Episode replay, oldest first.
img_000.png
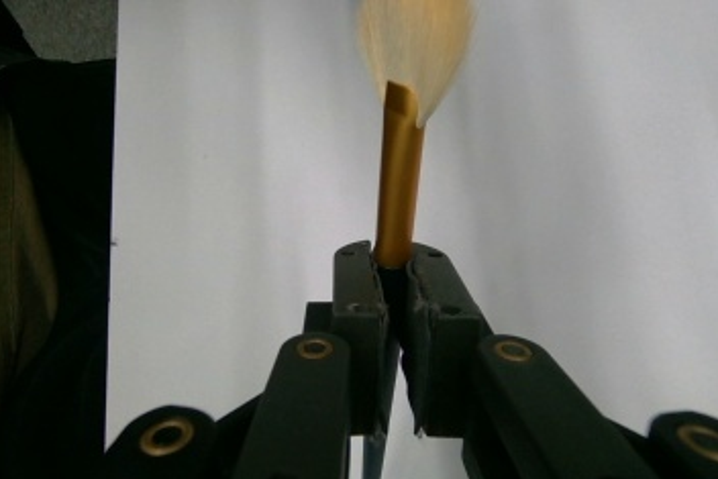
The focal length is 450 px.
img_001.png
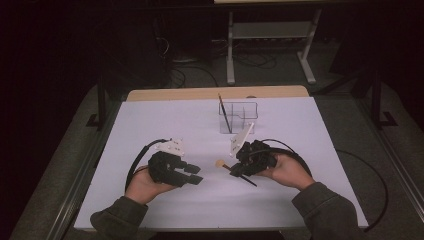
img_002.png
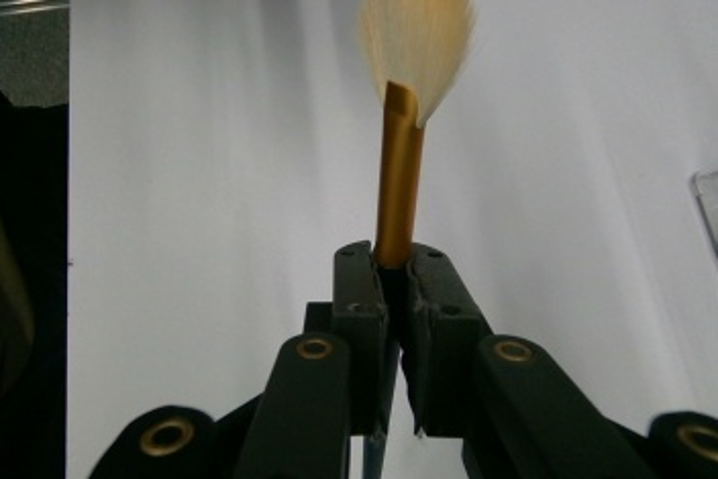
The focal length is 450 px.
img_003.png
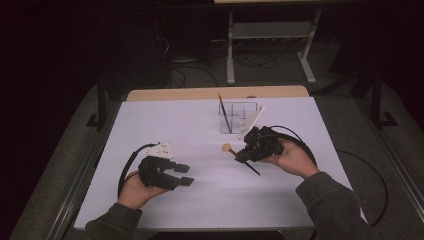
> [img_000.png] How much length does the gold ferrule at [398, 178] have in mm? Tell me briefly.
Looks like 39 mm.
